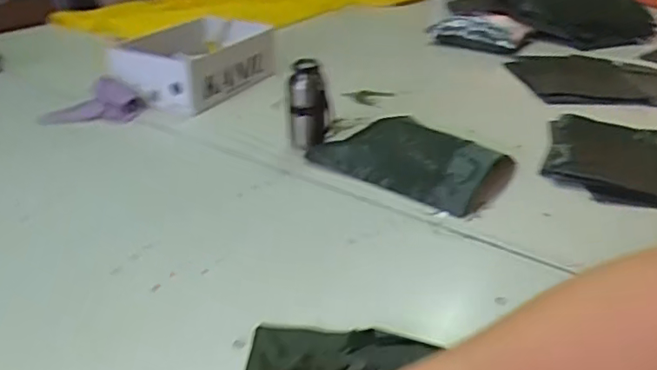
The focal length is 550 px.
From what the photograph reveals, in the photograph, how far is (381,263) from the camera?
2.511 ft

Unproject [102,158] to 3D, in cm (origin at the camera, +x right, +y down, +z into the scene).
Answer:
(-38.7, -4.5, 94.4)

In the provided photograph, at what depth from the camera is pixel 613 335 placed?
0.917ft

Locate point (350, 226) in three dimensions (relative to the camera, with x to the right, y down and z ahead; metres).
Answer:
(0.033, 0.062, 0.822)

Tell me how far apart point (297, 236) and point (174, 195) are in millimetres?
220

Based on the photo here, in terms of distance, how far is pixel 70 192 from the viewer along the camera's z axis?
0.875m

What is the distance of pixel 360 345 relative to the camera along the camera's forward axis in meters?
0.609

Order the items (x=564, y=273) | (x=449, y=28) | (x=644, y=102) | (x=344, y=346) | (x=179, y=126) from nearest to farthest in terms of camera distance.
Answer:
(x=344, y=346)
(x=564, y=273)
(x=179, y=126)
(x=644, y=102)
(x=449, y=28)

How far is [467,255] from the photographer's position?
757 mm

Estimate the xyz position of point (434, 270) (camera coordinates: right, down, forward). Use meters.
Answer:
(0.144, 0.116, 0.747)

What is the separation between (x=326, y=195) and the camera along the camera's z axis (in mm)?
904

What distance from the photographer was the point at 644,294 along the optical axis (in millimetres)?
281

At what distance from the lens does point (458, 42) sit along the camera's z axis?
158.4 cm

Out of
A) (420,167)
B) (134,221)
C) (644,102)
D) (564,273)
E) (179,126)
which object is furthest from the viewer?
(644,102)

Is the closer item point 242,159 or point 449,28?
point 242,159

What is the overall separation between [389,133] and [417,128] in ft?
0.168

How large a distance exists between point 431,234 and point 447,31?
1.012 m

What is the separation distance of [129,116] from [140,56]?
13.5 centimetres

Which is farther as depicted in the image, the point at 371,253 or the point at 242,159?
the point at 242,159

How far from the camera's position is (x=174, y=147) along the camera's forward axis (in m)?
1.044

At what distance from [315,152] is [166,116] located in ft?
1.241

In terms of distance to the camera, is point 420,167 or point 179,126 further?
point 179,126

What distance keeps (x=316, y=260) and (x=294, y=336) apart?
15.0 centimetres
